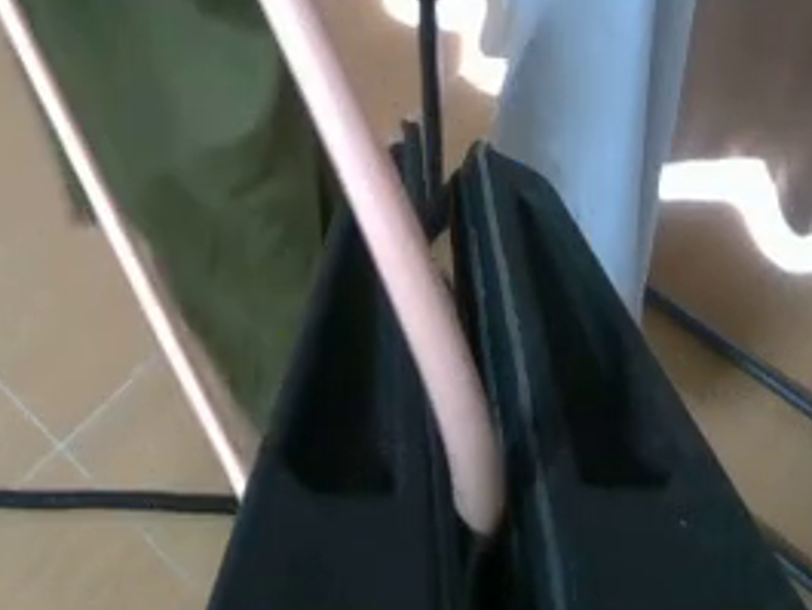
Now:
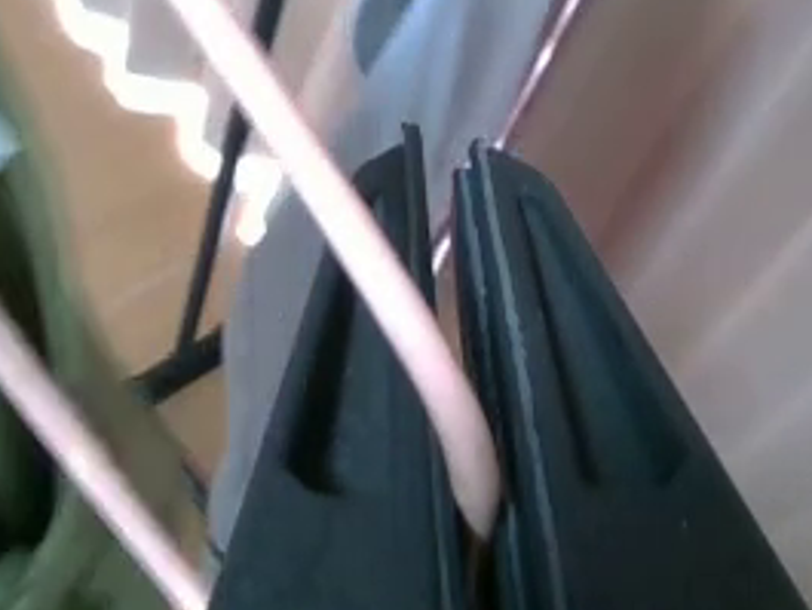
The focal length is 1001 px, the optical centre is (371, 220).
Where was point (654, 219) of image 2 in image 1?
out of view
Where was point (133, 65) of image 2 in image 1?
out of view
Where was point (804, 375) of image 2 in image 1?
out of view
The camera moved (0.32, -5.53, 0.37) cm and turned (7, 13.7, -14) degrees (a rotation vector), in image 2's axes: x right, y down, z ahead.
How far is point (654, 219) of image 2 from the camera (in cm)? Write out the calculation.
In image 1: out of view, so can't triangulate
Depth by eye ≈ 91.7 cm
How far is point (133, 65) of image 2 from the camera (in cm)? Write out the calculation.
In image 1: out of view, so can't triangulate
Depth by eye ≈ 139.0 cm
